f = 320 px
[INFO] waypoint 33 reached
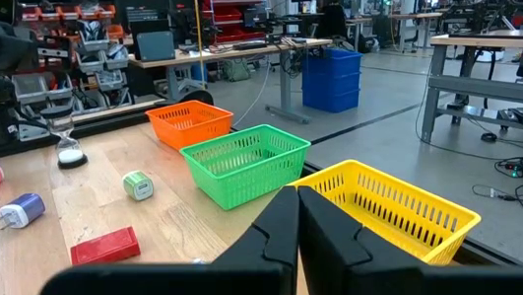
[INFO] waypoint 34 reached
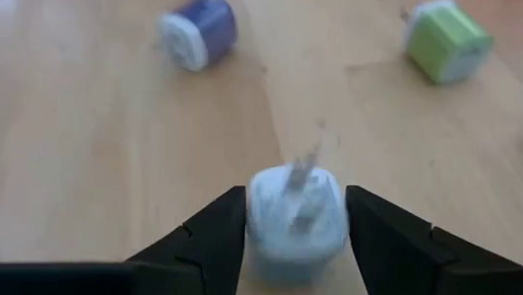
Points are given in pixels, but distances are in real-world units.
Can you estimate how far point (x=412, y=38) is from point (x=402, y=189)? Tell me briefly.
~0.09 m

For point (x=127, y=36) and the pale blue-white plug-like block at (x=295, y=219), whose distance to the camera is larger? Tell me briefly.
Point (x=127, y=36), it's more distant.

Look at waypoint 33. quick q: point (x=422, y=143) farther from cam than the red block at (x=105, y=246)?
yes

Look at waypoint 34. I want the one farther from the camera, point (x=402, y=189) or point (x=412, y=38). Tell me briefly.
Point (x=412, y=38), by depth.

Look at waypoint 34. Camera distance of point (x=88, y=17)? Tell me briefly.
That's 0.23 m.

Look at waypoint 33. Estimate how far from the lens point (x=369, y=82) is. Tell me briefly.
About 4.04 m from the camera.

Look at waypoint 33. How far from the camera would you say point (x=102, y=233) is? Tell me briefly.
Maybe 0.37 m.

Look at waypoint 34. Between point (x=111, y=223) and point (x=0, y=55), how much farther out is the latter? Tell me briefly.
0.07 m, approximately.

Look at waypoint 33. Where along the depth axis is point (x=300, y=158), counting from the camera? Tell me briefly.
0.43 m or so.

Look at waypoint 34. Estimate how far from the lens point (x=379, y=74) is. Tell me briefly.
Roughly 0.18 m from the viewpoint.

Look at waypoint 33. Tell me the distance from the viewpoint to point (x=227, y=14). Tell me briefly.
About 3.81 m.

